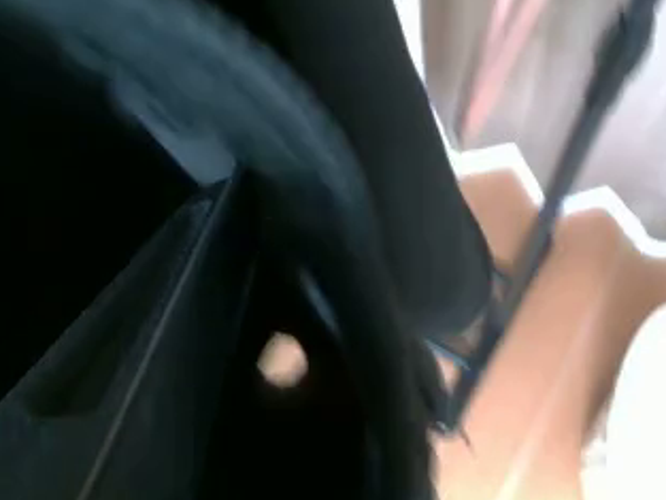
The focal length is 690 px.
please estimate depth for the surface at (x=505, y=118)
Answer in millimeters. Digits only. 1183
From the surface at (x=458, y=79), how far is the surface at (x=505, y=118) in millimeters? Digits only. 165
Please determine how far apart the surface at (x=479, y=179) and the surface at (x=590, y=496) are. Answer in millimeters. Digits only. 583
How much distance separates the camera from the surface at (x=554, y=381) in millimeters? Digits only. 1158
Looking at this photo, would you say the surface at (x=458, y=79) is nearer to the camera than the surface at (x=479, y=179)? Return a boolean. true
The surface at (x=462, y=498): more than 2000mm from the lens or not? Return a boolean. false
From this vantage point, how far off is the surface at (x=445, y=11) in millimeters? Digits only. 919
